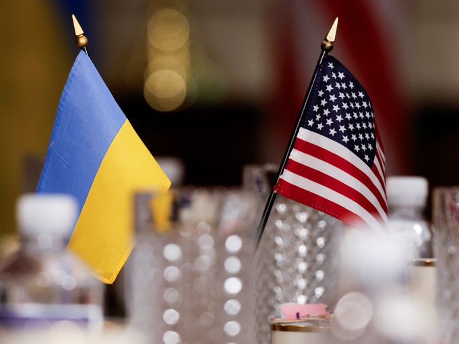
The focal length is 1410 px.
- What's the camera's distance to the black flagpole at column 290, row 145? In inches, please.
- about 37.8 in
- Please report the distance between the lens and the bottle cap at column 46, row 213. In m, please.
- about 0.764 m
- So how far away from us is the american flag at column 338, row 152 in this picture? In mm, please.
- about 951 mm
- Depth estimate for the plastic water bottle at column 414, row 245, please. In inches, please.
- about 37.5 in
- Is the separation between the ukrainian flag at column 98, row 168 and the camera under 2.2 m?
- yes
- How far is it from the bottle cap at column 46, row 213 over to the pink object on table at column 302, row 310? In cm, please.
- about 17.8 cm
